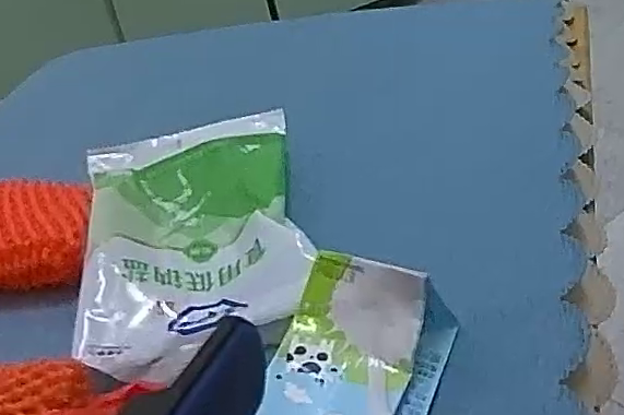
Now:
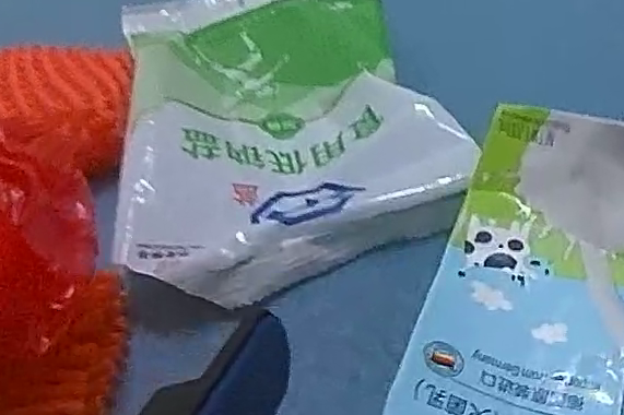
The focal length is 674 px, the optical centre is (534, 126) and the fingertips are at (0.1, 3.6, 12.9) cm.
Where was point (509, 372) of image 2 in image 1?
out of view
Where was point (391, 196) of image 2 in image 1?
[264, 311]
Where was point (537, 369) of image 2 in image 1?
out of view
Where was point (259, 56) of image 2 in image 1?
[190, 190]
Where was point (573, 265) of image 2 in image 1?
[359, 373]
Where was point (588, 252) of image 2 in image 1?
[372, 363]
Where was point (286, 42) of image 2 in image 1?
[210, 179]
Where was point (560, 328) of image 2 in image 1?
out of view
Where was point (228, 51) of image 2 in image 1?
[167, 186]
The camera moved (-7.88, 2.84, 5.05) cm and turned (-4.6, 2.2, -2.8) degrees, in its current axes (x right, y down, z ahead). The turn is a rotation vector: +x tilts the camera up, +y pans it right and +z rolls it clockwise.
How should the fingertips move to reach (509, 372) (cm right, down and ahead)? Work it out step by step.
Same point in image 1: out of view, so can't triangulate
Depth by eye ≈ 13.5 cm
Right of the camera ≈ -0.5 cm
Down from the camera ≈ 5.2 cm
Offset = (right, down, depth) - fingertips = (-0.5, 5.2, 13.5) - (0.1, 3.6, 12.9) = (-0.6, 1.6, 0.6) cm
Is that point where the fingertips would close? maybe
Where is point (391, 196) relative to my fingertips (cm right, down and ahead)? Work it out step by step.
Same point in image 1: (264, 311)
Lens distortion: too large to triangulate
Depth by eye ≈ 18.9 cm
Right of the camera = (x - centre x) · depth / focal length = (391 - 534) · 18.9 / 674 = -4.0 cm
Down from the camera = (y - centre y) · depth / focal length = (196 - 126) · 18.9 / 674 = 2.0 cm
Offset = (right, down, depth) - fingertips = (-4.0, 2.0, 18.9) - (0.1, 3.6, 12.9) = (-4.1, -1.6, 6.0) cm
Is that point where the fingertips would close? no
